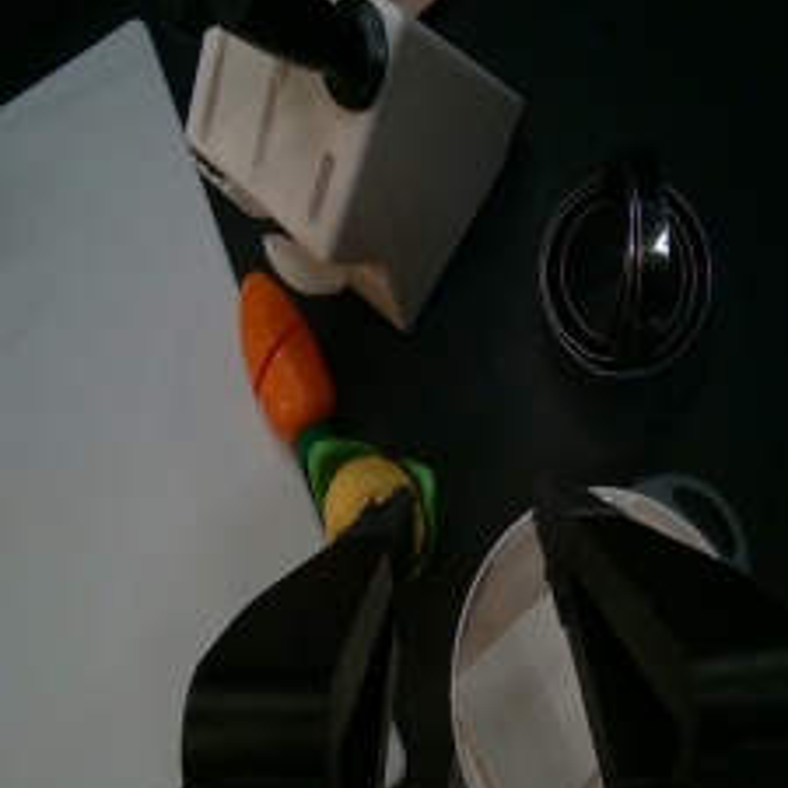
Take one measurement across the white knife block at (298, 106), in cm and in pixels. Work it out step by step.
Physical span ≈ 13.3 cm
Edges: (203, 47), (474, 214)
Span in the image = √((474 − 203)² + (214 − 47)²) = 318 px
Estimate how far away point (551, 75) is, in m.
0.31
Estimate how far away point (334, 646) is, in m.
0.08
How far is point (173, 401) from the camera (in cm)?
29.8
